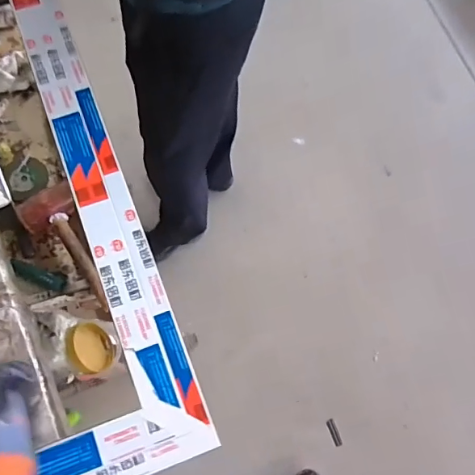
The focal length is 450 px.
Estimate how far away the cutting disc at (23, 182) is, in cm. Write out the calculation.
Endpoints: (7, 185), (47, 168)
True span ≈ 9.4 cm
Span in the image = √((47 − 7)² + (185 − 168)²) = 43 px
Depth = focal length × true span / span in the image = 450 × 9.4 / 43 = 98.4 cm
